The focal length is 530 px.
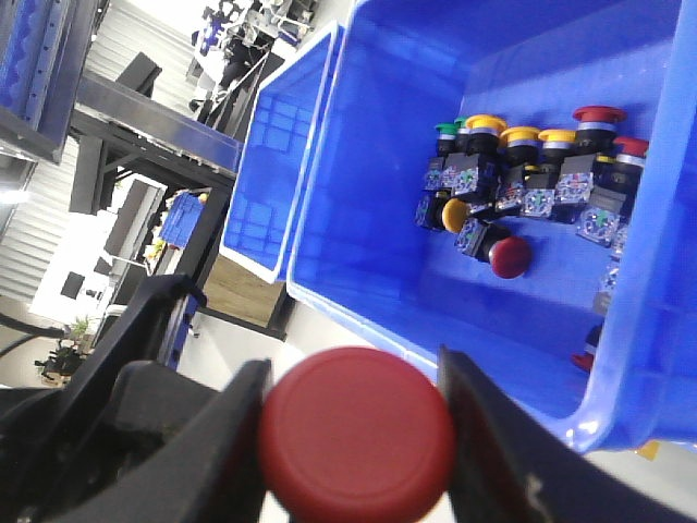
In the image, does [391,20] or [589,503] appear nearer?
[589,503]

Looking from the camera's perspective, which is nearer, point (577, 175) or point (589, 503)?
point (589, 503)

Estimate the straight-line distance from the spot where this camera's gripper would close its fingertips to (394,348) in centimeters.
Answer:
23.9

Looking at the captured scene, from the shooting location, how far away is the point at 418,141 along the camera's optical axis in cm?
62.1

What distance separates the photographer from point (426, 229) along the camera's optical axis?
24.87 inches

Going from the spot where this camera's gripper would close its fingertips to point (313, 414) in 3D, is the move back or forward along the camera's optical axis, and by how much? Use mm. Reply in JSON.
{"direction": "back", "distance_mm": 24}

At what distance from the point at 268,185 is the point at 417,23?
48.9 cm

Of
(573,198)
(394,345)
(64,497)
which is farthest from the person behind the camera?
(573,198)

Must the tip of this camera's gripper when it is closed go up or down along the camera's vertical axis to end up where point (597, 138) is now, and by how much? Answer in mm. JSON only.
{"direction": "up", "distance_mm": 116}

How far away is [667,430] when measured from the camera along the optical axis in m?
0.22

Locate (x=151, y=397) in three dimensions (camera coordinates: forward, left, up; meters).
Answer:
(0.155, 0.055, -0.042)

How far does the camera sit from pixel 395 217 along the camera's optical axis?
0.62m

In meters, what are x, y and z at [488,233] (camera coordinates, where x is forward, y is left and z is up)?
(0.505, -0.135, 0.015)

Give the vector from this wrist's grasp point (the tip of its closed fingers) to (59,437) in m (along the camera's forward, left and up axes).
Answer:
(0.035, 0.083, -0.021)

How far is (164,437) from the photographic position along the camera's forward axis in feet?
0.49

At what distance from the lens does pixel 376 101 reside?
1.964ft

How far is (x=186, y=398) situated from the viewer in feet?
0.51

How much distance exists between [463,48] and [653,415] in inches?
19.22

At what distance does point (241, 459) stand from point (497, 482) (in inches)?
1.52

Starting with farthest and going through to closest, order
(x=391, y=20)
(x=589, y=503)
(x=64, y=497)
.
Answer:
(x=391, y=20) > (x=64, y=497) > (x=589, y=503)

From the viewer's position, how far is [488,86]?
23.57 inches

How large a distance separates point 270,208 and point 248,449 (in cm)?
92.3

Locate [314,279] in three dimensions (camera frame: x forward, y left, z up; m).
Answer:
(0.584, 0.034, -0.033)

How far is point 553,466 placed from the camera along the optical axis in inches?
2.82

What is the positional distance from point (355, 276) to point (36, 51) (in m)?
0.59

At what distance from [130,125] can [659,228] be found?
3.008 feet

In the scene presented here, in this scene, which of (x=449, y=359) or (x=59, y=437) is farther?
(x=59, y=437)
